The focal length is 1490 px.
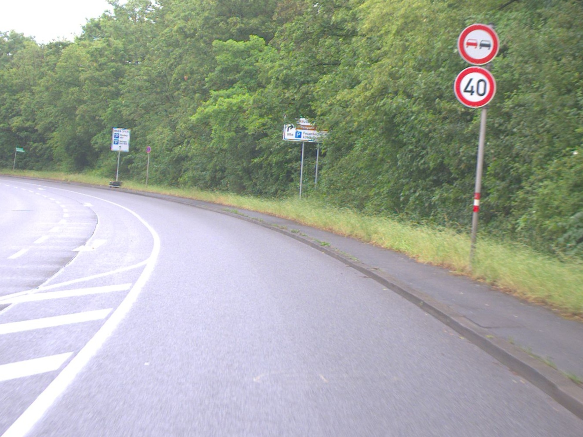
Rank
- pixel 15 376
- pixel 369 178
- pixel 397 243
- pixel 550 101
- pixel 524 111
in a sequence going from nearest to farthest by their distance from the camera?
pixel 15 376, pixel 550 101, pixel 524 111, pixel 397 243, pixel 369 178

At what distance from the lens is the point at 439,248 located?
84.8 ft

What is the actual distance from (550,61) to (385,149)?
1797 cm

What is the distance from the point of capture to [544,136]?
25.5m

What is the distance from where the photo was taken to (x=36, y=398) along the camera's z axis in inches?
399

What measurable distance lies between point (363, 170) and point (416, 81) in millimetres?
16066

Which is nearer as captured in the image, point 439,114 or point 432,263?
point 432,263

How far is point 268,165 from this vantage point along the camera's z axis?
6838 centimetres

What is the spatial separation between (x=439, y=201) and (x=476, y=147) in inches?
235

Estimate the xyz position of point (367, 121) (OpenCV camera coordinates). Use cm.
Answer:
(224, -283, 4371)

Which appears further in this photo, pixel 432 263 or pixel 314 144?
pixel 314 144

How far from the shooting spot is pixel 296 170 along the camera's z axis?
64078mm

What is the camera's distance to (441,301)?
1700 centimetres

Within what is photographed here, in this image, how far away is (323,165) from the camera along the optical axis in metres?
61.4

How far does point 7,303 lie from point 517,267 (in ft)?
21.4

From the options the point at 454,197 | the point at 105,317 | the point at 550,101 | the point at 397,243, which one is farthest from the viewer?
the point at 454,197

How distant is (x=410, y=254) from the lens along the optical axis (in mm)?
27352

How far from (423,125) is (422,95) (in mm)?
814

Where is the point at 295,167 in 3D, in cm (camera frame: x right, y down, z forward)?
(18, -218, 6401)

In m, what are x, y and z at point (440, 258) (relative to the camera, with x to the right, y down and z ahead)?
(2.50, 0.66, 24.99)

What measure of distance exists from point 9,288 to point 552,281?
23.4 feet

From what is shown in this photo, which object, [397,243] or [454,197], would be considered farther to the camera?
[454,197]

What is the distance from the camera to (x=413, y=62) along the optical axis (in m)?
36.2
